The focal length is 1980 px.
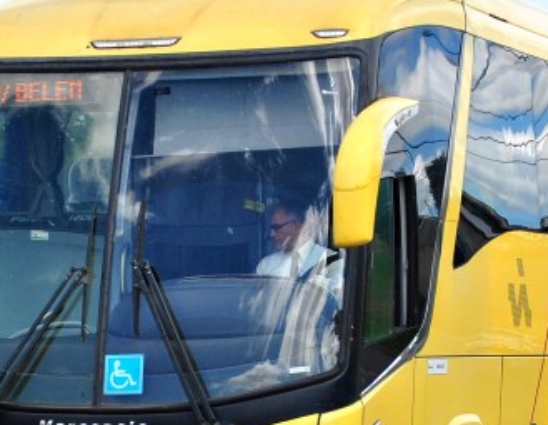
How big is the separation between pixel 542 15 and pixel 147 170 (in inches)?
172

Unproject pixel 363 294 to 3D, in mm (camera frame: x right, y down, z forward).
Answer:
(424, 385, 9350)

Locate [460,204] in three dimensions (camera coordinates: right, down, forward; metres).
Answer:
(1.01, -0.05, 10.76)

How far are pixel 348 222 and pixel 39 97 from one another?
1.97m

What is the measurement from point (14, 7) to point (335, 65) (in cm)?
191

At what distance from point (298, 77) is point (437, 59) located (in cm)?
122

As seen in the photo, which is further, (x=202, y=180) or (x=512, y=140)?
(x=512, y=140)

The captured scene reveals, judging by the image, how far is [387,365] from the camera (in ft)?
31.4

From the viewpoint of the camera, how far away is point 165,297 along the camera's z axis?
361 inches

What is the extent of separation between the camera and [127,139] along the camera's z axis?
9.54m

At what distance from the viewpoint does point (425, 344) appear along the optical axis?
10.1 metres

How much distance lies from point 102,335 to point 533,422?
3.66 metres

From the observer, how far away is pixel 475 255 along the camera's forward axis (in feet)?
35.9

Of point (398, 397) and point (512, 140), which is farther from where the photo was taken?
point (512, 140)

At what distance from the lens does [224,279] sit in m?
9.21

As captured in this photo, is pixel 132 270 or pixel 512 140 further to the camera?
pixel 512 140

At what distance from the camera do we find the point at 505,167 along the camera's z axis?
38.1ft

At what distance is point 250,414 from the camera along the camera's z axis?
29.3 ft

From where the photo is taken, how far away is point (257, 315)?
9.13m

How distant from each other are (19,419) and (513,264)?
3605mm

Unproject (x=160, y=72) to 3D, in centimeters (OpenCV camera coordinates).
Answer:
(-55, -68, 967)
